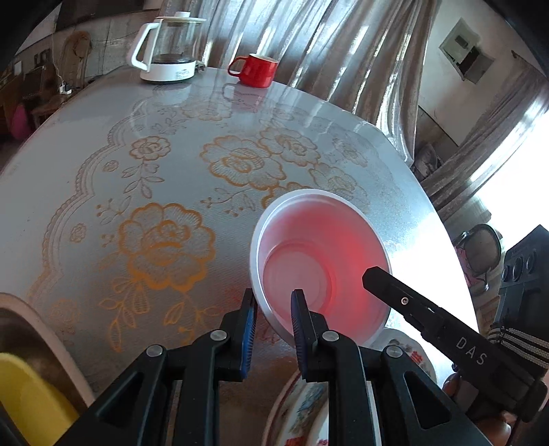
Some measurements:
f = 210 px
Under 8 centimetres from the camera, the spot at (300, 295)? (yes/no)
no

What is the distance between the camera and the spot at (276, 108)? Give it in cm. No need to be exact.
Somewhere near 40 centimetres.

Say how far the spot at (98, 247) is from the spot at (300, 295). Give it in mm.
About 174 millimetres apart.

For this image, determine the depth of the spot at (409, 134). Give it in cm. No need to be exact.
Roughly 143 centimetres from the viewpoint.

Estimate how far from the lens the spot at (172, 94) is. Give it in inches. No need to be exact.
Somewhere near 12 inches.

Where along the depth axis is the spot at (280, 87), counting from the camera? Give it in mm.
510 millimetres from the camera.

